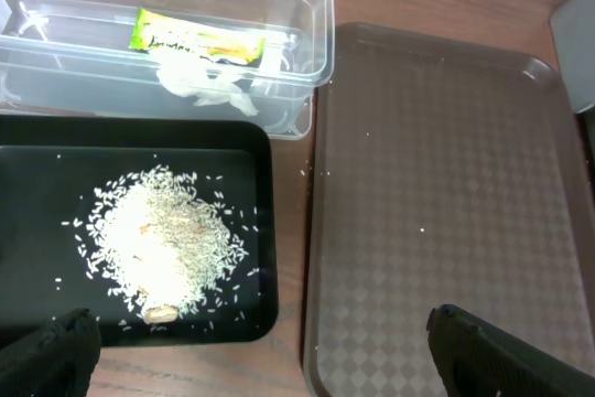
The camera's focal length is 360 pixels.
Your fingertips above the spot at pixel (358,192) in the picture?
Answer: No.
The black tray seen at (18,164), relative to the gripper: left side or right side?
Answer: Left, that's it.
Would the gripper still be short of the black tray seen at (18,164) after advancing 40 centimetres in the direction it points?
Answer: no
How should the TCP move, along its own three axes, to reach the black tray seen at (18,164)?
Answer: Move the gripper 22.3 centimetres left, 4.3 centimetres down and 23.4 centimetres forward.
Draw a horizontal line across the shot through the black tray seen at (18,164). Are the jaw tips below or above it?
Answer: The jaw tips appear below the black tray seen at (18,164) in the shot.
